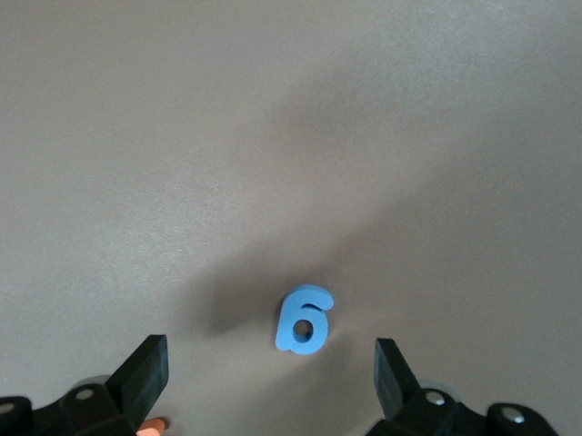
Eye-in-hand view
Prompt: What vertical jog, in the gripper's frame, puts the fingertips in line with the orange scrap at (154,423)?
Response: In the gripper frame, the vertical correction needed to align with the orange scrap at (154,423) is 4.4 cm down.

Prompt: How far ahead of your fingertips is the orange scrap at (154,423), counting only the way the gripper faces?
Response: For the fingertips to be even with the orange scrap at (154,423), the arm must advance 1.2 cm.

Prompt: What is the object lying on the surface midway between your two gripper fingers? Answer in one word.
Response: Number

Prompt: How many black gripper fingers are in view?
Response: Two fingers

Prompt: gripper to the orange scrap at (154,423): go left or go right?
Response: From the hand's current position, the orange scrap at (154,423) is to the left.

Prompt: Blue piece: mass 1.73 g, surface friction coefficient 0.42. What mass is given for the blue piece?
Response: The blue piece's mass is given as 1.73 g.

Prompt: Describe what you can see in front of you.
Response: A blue number-shaped piece, looking like a 6, lies on a plain greyish-beige surface with soft shadows across it. Two black gripper fingers reach in from the bottom corners, and a bit of something orange shows beside the left one.

